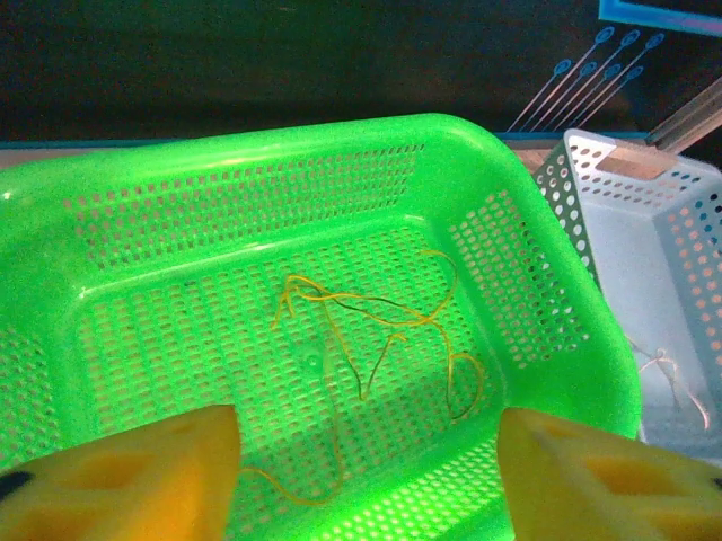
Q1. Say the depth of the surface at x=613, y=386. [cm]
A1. 29.0 cm.

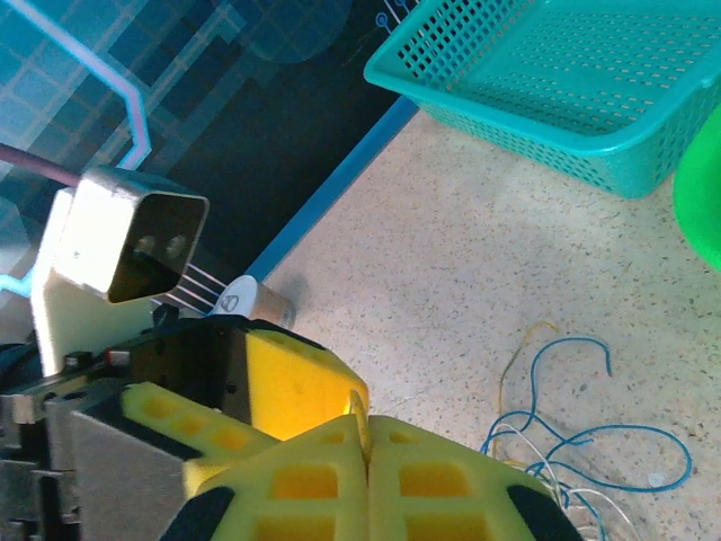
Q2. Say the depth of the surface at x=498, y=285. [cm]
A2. 37.2 cm.

